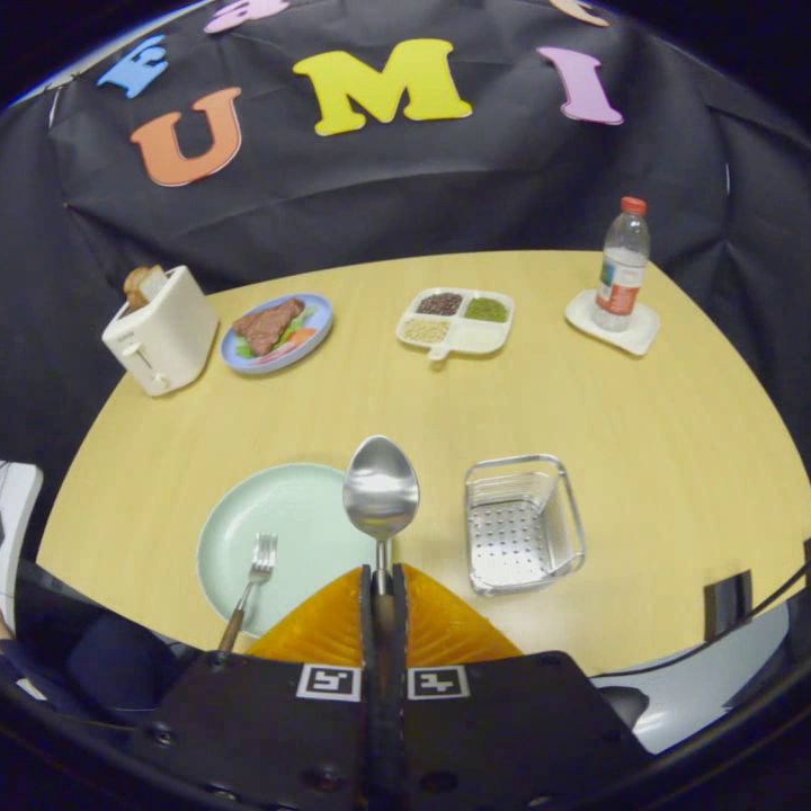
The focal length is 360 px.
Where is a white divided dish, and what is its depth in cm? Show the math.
Pixel: (456, 320)
Opposite edges: (399, 322), (511, 327)
Size in the image = sqrt((511 - 399)^2 + (327 - 322)^2) = 112 px
True size ≈ 16.1 cm
Depth = focal length * true size / size in the image = 360 * 16.1 / 112 = 51.8 cm
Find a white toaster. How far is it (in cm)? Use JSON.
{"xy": [161, 332], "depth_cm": 44.8}
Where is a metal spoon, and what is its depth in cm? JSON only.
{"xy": [381, 496], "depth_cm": 15.1}
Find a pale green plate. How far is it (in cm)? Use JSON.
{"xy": [297, 522], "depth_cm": 33.8}
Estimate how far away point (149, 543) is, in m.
0.347
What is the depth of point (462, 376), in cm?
44.5
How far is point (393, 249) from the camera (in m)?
0.796
